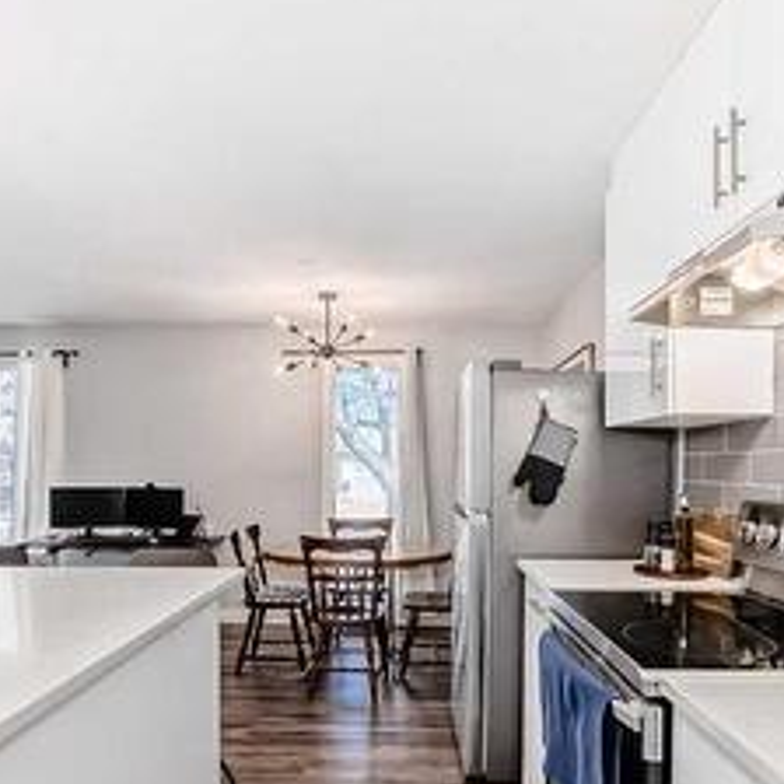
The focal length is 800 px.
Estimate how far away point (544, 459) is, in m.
2.984
